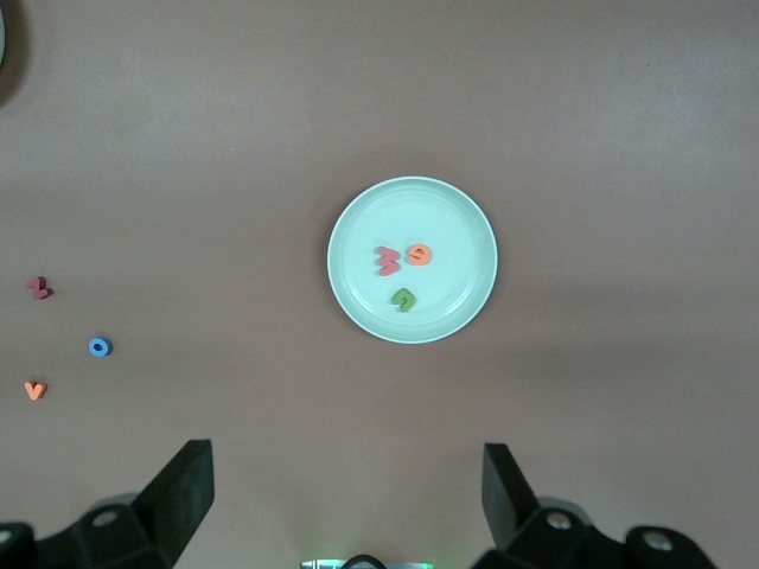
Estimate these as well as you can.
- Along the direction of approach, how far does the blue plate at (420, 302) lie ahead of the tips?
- 40.5 centimetres
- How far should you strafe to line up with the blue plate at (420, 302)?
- 6.1 centimetres to the right
